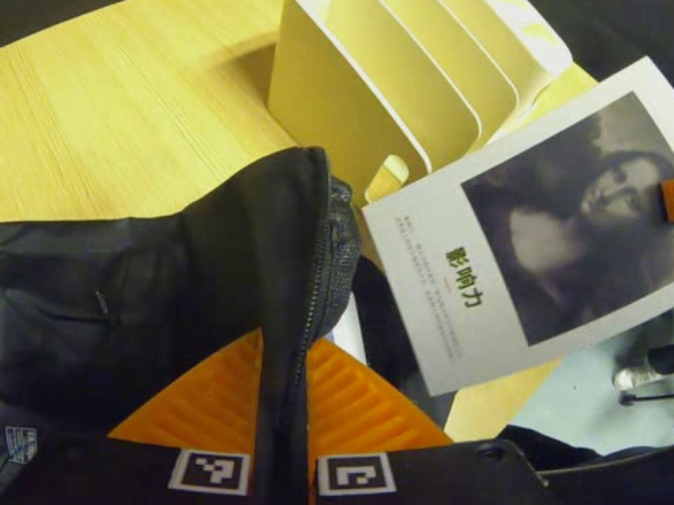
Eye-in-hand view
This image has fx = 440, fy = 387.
Operator: Say whether the spot at [22, 83] is located less than 20 centimetres from the camera that shot this. Return JSON.
Robot: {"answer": false}
Operator: Find how much deeper the spot at [554, 389] is than the spot at [127, 135] in this image. I need it in centimetres. Return JSON.
Robot: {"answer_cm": 86}
Operator: If I'm looking through this camera, how far away is the spot at [564, 381]? I need it in centimetres. Return JSON.
Robot: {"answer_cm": 130}
